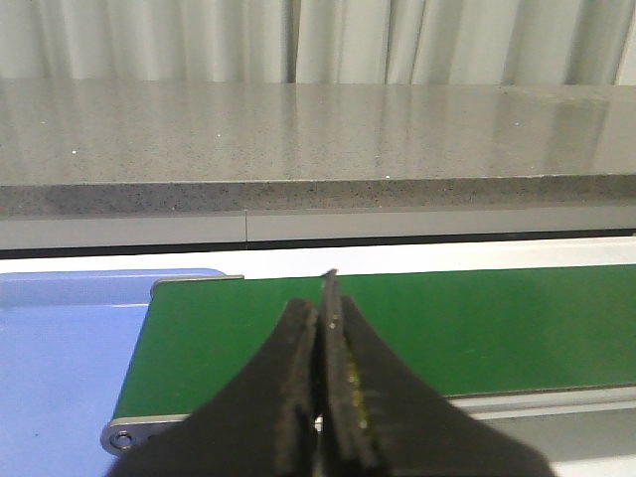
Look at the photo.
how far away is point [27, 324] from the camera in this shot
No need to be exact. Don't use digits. Nineteen inches.
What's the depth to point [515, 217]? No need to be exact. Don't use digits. Twenty-five inches.
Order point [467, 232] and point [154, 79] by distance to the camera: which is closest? Point [467, 232].
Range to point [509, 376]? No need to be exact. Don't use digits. Thirteen inches.
